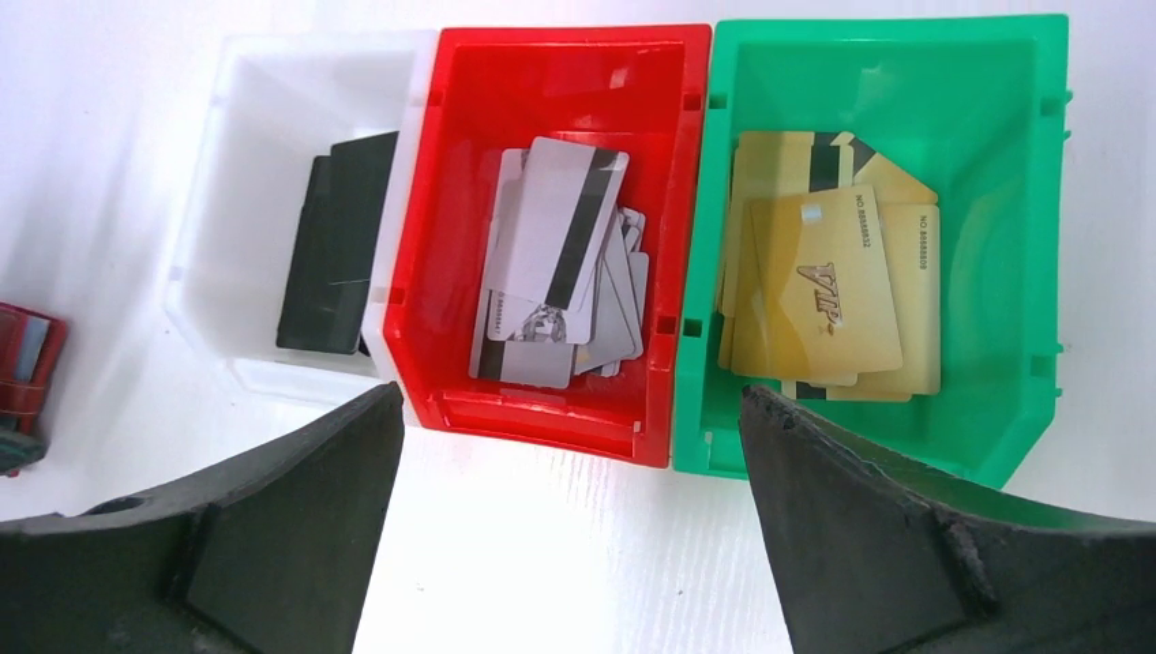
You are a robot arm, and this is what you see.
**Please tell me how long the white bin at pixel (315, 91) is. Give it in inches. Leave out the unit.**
7.0

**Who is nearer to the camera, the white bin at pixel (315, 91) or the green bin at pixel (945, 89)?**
green bin

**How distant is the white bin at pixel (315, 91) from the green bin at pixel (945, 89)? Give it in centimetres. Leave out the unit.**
30.0

